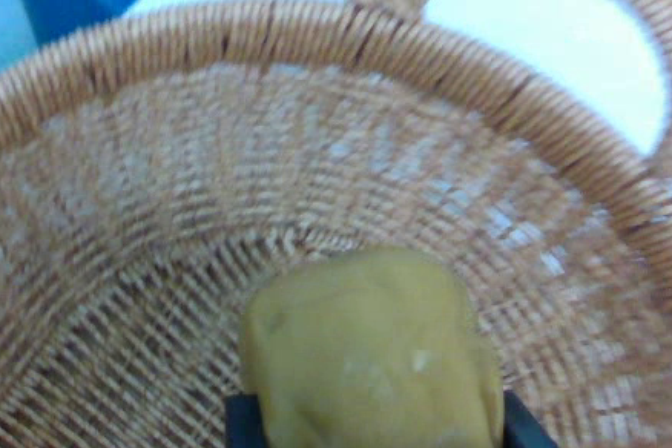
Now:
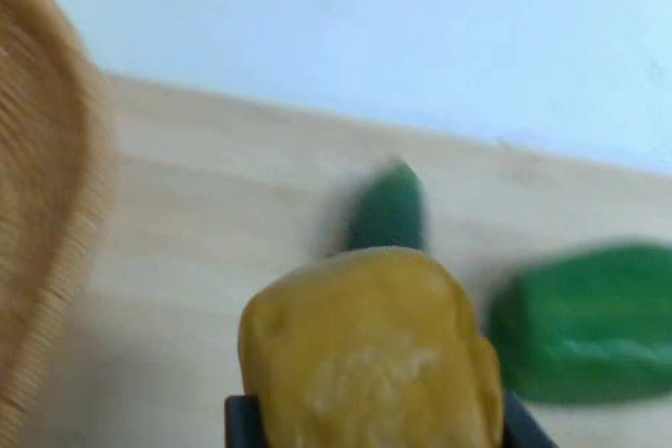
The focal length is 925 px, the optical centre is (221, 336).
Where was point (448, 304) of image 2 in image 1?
moved
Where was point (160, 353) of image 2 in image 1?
out of view
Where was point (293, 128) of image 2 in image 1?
out of view
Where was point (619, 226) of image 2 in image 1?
out of view
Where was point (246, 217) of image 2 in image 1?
out of view
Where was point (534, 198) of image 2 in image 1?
out of view
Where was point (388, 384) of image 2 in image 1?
moved
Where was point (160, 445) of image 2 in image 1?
out of view
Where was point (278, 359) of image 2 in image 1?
moved
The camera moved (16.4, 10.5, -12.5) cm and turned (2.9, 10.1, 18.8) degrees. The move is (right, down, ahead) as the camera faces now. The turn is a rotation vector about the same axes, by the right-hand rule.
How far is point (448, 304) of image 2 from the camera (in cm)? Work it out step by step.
Same point in image 1: it moved, so can't triangulate
Estimated depth ≈ 17.9 cm
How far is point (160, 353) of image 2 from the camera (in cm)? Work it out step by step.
Same point in image 1: out of view, so can't triangulate
Estimated depth ≈ 42.8 cm
